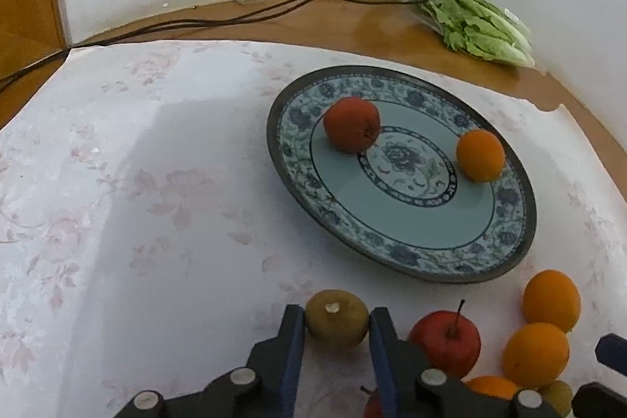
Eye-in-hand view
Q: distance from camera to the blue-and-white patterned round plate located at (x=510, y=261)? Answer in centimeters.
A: 15.2
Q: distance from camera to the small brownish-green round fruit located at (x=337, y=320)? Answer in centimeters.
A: 11.2
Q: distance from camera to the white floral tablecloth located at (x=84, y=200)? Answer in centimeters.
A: 13.2
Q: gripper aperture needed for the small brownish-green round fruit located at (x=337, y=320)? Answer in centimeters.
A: 2.3
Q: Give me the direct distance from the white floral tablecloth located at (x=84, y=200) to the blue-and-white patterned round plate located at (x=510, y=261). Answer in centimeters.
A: 22.9
